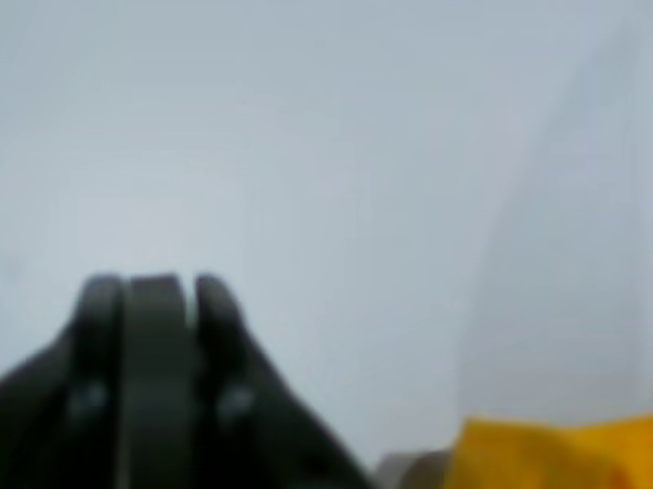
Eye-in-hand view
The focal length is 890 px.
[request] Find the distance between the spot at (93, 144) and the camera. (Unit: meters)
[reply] ~0.257 meters
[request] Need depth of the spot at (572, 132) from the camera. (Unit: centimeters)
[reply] ~24.2 centimeters
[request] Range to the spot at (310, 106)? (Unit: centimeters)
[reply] ~25.2 centimeters
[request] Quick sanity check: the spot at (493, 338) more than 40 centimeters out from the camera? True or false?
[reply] false
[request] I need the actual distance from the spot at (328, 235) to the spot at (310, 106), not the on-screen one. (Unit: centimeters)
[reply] ~3.6 centimeters
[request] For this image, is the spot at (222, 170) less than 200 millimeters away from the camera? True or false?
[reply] false
